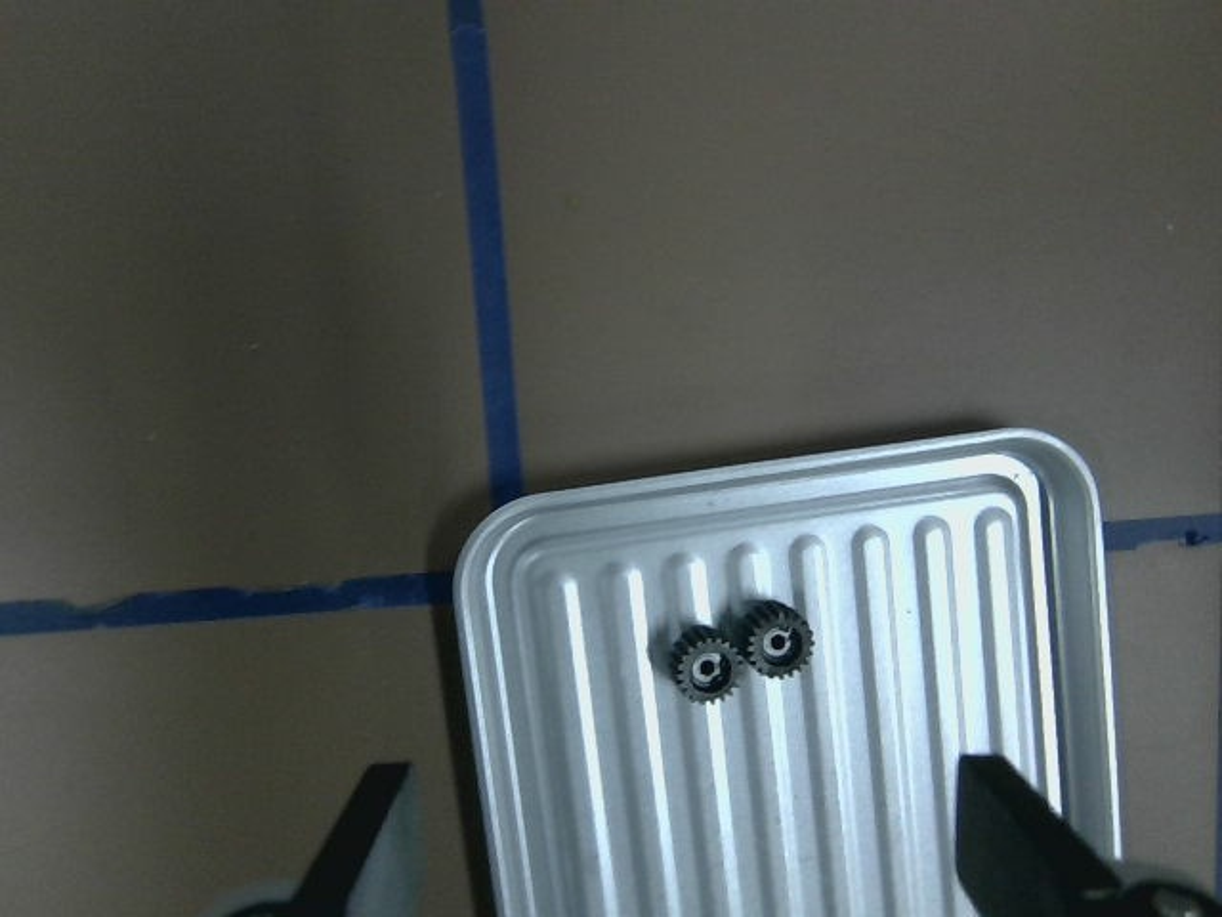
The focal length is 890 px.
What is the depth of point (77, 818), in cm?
27.2
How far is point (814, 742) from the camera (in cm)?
28.7
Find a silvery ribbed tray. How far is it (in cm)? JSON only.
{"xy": [915, 765], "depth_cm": 29.1}
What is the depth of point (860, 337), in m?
0.279
